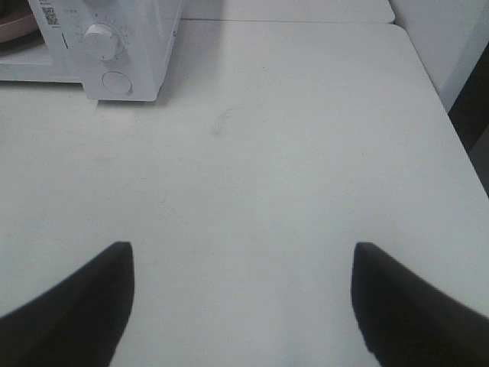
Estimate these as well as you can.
Relative to my gripper, is the button seen at (116, 82) on the left or the right?
=> Left.
What forward distance along the tool axis separates the fingertips from the microwave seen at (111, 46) in centimeters? Round it.
=> 36 cm.
I need the approach-axis distance from the fingertips to the button seen at (116, 82). (in centimeters) Round it.
=> 40 cm.
gripper has to go left to reach the microwave?
=> Yep.
As seen by the hand camera, should the hand move up or down to line up on the microwave?
=> Up.
